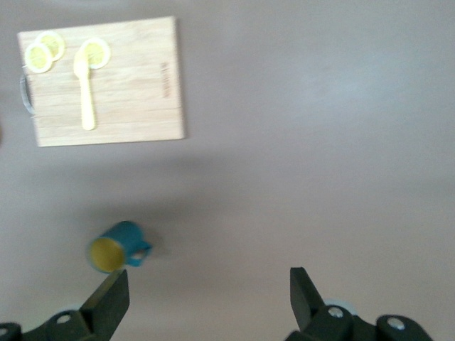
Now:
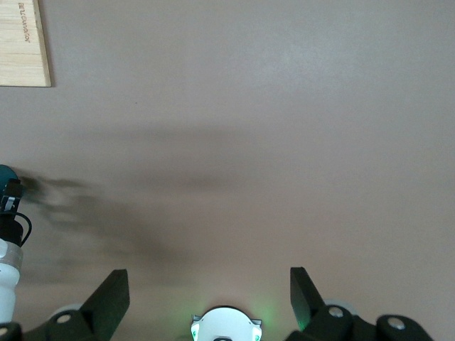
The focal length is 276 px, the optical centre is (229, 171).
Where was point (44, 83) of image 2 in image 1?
[179, 135]
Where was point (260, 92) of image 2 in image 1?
[408, 129]
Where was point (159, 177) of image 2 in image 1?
[297, 224]
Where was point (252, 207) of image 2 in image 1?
[400, 249]
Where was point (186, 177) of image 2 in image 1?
[326, 222]
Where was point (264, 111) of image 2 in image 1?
[412, 147]
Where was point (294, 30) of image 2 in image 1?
[446, 63]
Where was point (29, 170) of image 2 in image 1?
[155, 225]
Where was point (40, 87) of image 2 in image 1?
[175, 139]
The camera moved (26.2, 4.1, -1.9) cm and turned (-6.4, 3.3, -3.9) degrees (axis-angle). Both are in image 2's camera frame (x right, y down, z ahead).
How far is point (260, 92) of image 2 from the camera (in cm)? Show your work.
Match in image 1: (408, 129)
Lens distortion: small
With the camera's turn undone = (408, 129) rotated by (6.4, -3.3, 3.9) degrees = (393, 111)
Parallax in x = 393 - 260 = 133 px
Pixels from centre = 393 - 229 = 164 px
Depth = (focal length × move right - pixels from centre × move ahead) / parallax = (276 × 26.2 - 164 × (-1.9)) / 133 = (7231.2 - (-311.6)) / 133 = 7542.8 / 133 = 56.7 cm
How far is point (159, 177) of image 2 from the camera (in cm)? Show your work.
Match in image 1: (297, 224)
Lens distortion: small
With the camera's turn undone = (297, 224) rotated by (6.4, -3.3, 3.9) degrees = (277, 196)
Parallax in x = 277 - 159 = 118 px
Pixels from centre = 277 - 229 = 48 px
Depth = (focal length × move right - pixels from centre × move ahead) / parallax = (276 × 26.2 - 48 × (-1.9)) / 118 = (7231.2 - (-91.2)) / 118 = 7322.4 / 118 = 62.1 cm
